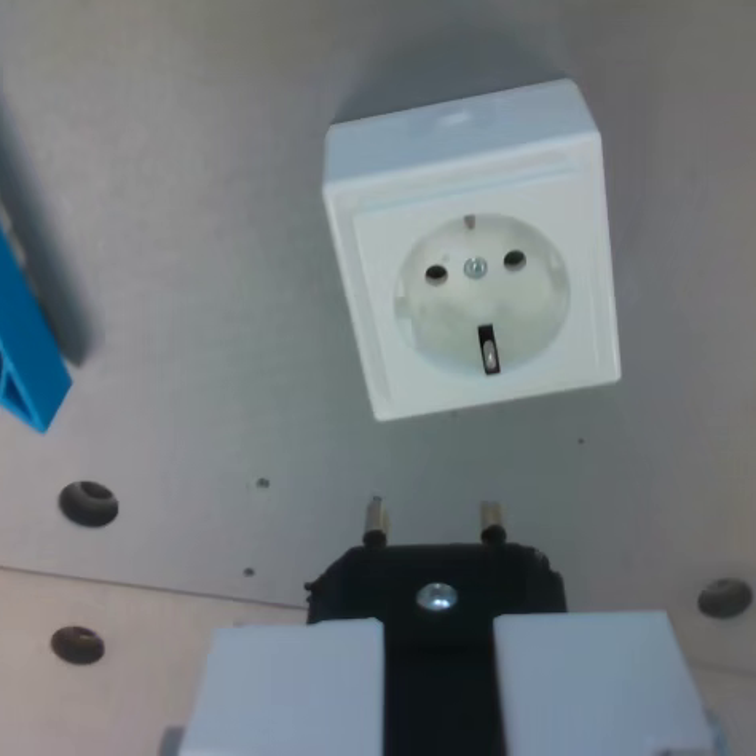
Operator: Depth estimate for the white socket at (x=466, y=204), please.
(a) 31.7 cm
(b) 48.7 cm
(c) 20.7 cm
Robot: c
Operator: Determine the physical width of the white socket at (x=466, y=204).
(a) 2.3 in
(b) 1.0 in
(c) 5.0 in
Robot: a
